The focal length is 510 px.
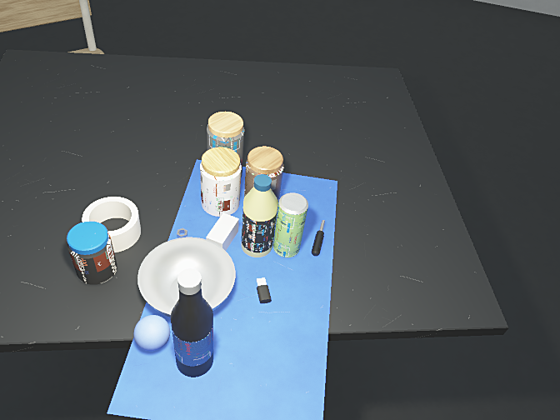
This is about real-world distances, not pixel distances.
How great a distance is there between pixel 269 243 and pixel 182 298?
31.6 cm

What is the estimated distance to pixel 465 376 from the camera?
168.1 cm

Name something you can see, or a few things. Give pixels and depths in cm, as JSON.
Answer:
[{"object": "bowl", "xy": [179, 258], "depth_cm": 94.1}, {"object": "bottle", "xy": [192, 327], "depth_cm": 70.2}, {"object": "ball", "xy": [152, 332], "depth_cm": 79.7}, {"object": "jar", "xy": [220, 181], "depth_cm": 96.2}]

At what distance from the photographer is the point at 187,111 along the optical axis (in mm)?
1269

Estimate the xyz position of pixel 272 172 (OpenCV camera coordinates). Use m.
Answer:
(-0.015, -0.073, 0.973)

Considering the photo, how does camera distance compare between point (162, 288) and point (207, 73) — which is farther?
point (207, 73)

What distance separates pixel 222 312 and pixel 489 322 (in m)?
0.491

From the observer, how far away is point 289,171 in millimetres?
1155

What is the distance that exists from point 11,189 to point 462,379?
144.5 cm

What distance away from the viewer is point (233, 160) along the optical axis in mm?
974

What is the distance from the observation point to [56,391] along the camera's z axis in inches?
60.41

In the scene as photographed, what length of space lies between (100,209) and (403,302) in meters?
0.603

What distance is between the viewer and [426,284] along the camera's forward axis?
0.974 metres

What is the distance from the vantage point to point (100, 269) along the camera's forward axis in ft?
2.879

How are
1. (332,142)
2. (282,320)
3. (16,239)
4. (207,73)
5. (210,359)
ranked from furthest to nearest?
1. (207,73)
2. (332,142)
3. (16,239)
4. (282,320)
5. (210,359)

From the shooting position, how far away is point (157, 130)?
47.58 inches

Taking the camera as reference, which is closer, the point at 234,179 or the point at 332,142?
the point at 234,179

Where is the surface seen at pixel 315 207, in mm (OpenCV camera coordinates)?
(76, -6, 1086)
